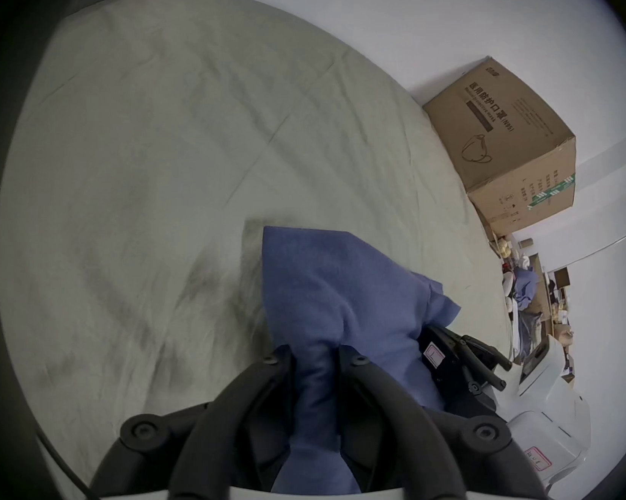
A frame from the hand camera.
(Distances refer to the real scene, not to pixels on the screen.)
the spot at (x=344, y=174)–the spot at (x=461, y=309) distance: 0.288 m
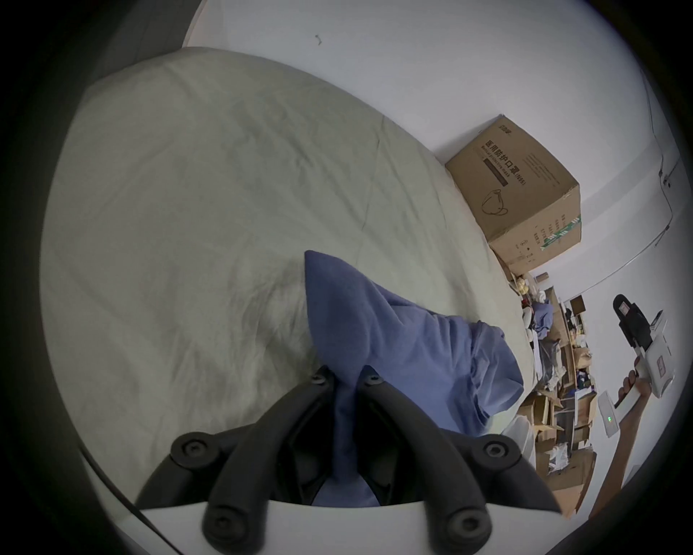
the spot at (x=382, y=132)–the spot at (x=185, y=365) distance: 0.700 m
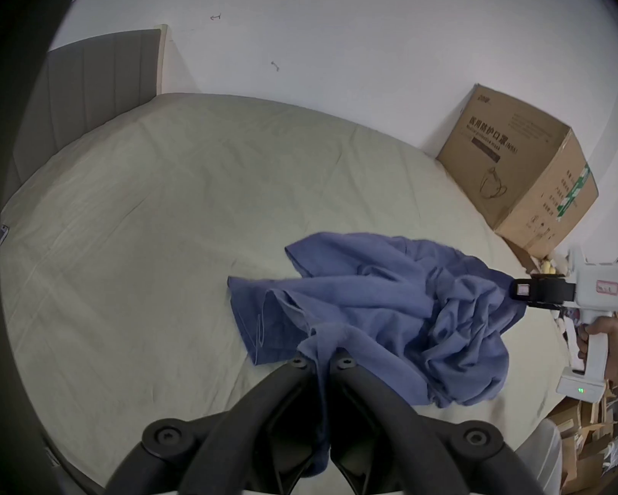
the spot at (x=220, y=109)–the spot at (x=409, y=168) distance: 0.690 m
